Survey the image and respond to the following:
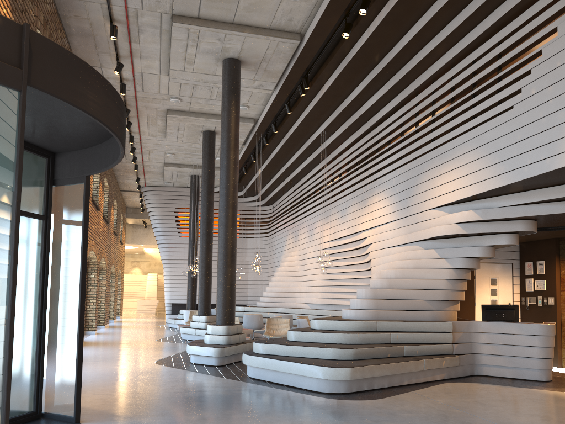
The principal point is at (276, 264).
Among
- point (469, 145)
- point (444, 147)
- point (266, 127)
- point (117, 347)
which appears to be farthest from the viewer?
point (266, 127)

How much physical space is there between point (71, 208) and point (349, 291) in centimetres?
944

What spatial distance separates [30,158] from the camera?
481cm

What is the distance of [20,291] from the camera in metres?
4.69

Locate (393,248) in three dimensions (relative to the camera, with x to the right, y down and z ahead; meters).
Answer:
(2.39, -0.33, 9.96)

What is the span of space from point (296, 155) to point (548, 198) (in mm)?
9253

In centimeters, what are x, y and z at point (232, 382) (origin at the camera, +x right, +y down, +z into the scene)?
(-65, 173, 717)

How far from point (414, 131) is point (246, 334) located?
6786 mm

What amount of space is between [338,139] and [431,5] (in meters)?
5.38

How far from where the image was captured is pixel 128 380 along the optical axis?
23.5 feet

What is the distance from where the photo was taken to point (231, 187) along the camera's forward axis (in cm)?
953

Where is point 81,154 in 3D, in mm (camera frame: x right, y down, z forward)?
(-1972, -1116, 4922)

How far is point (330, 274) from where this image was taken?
14.2 m

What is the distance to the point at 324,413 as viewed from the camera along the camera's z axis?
5349mm

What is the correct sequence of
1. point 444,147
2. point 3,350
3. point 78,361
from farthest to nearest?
point 444,147, point 78,361, point 3,350

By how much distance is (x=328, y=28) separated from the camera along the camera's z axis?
847 centimetres

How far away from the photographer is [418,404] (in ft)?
19.2

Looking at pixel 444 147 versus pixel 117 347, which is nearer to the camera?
pixel 444 147

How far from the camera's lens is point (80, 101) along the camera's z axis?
3.12 meters

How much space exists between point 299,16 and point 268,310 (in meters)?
10.1

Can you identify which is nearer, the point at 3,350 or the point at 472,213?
the point at 3,350

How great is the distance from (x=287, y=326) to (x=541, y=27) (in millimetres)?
7637

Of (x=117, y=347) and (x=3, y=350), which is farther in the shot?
(x=117, y=347)
